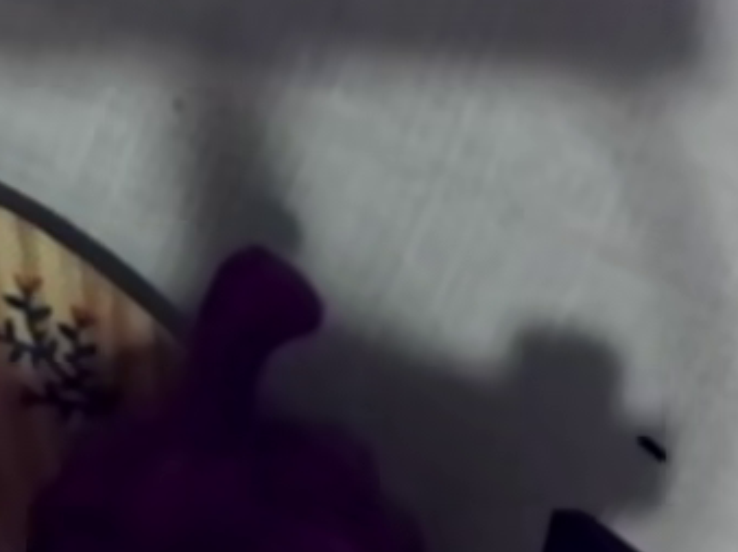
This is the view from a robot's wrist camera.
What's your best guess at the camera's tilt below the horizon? 85 degrees
